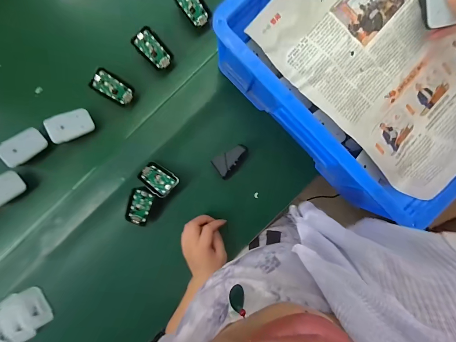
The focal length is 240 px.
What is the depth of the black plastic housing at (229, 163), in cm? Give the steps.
Opposite edges: (217, 171), (245, 146)
Physical span: about 6.9 cm
Span in the image = sqrt((245 - 217)^2 + (171 - 146)^2) = 38 px
Depth = focal length * physical span / span in the image = 240 * 6.9 / 38 = 43.6 cm
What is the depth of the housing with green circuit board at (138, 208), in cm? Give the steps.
Opposite edges: (145, 187), (133, 223)
Physical span: about 6.8 cm
Span in the image = sqrt((145 - 133)^2 + (223 - 187)^2) = 38 px
Depth = focal length * physical span / span in the image = 240 * 6.8 / 38 = 42.9 cm
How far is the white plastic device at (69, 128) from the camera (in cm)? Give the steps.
Opposite edges: (47, 133), (91, 116)
Physical span: about 8.0 cm
Span in the image = sqrt((91 - 47)^2 + (133 - 116)^2) = 47 px
Depth = focal length * physical span / span in the image = 240 * 8.0 / 47 = 40.9 cm
